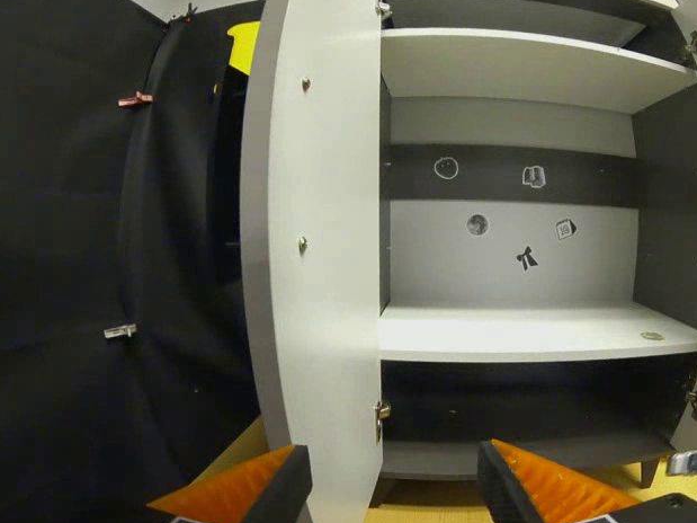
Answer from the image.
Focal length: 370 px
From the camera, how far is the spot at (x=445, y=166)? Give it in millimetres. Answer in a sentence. In this image, the depth of the spot at (x=445, y=166) is roughly 663 mm.
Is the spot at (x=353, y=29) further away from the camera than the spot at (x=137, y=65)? no
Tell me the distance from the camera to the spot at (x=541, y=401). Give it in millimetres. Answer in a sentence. The photo places the spot at (x=541, y=401) at a depth of 542 mm.
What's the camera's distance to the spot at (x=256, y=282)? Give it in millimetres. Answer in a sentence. The scene depth at the spot at (x=256, y=282) is 157 mm.
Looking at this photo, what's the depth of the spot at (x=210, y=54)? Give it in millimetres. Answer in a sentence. From where the picture was taken, the spot at (x=210, y=54) is about 906 mm away.
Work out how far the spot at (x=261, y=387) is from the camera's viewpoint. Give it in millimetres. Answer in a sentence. Looking through the camera, the spot at (x=261, y=387) is about 166 mm away.
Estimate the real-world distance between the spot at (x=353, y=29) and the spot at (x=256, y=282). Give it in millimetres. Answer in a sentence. In the real scene, the spot at (x=353, y=29) and the spot at (x=256, y=282) are separated by 268 mm, point to point.
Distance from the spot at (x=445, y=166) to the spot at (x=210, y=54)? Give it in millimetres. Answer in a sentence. A straight line from the spot at (x=210, y=54) to the spot at (x=445, y=166) would be 870 mm long.
